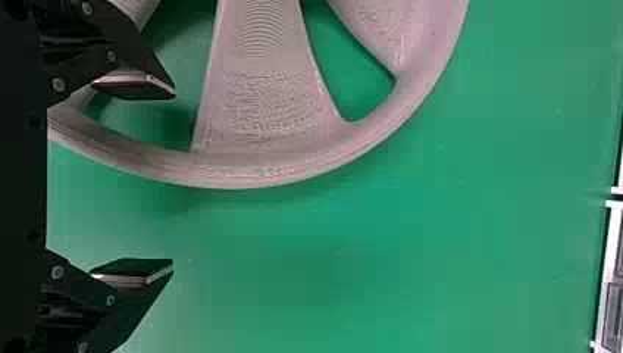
From where the picture was taken, point (x=463, y=155) is about 27.7 cm away.
Point (x=363, y=100) is at a depth of 25.8 cm.
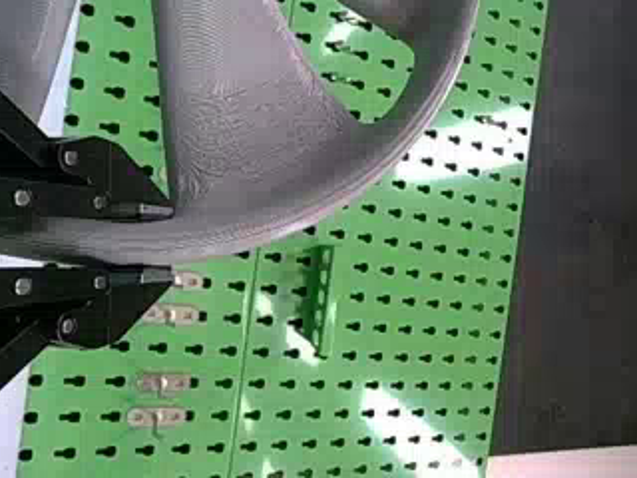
From where the picture was taken, point (x=206, y=44) is about 13.9 cm away.
Point (x=241, y=220) is at a depth of 13.5 cm.
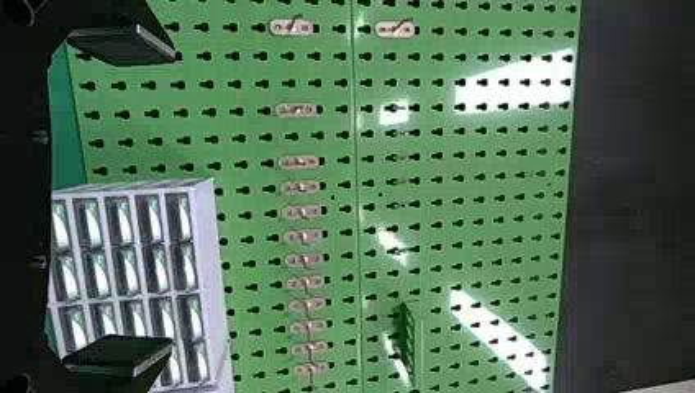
From where the picture was taken, point (x=681, y=303) is about 101.0 cm away.
Point (x=610, y=100) is at a depth of 85.6 cm.
